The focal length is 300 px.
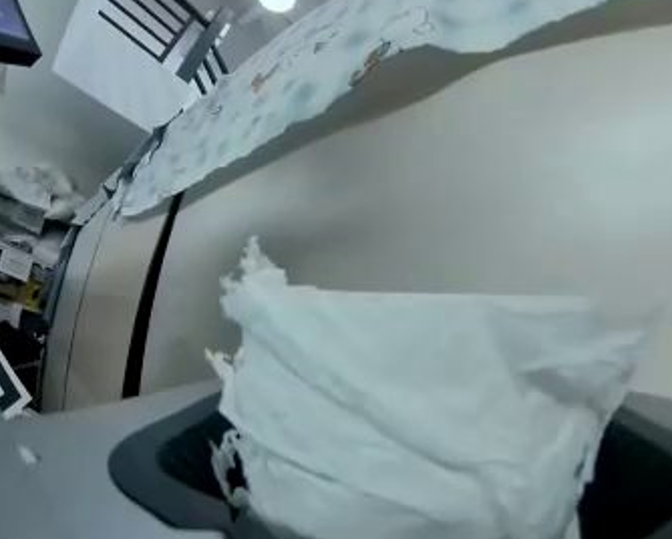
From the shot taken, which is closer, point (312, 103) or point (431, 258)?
point (431, 258)

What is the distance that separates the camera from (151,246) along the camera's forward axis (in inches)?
26.03

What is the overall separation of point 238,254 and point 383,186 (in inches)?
8.96

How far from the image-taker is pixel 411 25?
0.792ft

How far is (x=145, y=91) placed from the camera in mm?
2110

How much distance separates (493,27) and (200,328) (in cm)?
50.8

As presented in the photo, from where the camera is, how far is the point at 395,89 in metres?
0.291

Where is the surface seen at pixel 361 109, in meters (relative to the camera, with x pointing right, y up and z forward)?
(0.023, 0.183, 0.319)

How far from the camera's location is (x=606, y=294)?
0.414ft

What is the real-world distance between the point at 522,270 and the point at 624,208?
7.6 cm

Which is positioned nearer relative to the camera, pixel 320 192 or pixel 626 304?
pixel 626 304

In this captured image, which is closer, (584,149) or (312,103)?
(584,149)

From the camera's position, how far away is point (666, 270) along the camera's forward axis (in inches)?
4.06

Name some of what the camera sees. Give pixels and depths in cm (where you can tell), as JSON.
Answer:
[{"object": "cream wall", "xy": [574, 161], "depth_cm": 15.1}, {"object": "toilet paper roll", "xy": [415, 409]}]

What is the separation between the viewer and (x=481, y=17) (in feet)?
0.741

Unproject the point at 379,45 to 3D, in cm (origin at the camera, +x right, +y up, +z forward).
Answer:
(3.5, 23.5, 26.6)

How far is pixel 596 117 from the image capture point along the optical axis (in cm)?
14.3

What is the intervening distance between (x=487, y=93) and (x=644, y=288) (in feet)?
0.659
